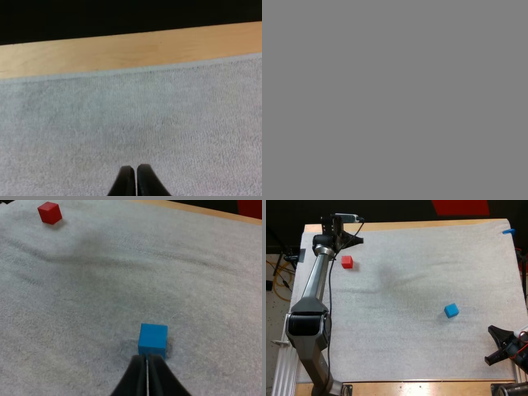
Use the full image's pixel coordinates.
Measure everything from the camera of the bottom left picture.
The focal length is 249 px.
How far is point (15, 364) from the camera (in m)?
0.38
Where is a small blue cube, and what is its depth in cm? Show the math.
Pixel: (152, 340)
Opposite edges: (138, 339), (167, 342)
Apparent size = sqrt((167 - 138)^2 + (342 - 339)^2) = 29 px
Actual size: about 4.1 cm
Distance from the camera = focal length * actual size / apparent size = 249 * 4.1 / 29 = 35.2 cm
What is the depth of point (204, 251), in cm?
53.3
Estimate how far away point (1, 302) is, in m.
0.47
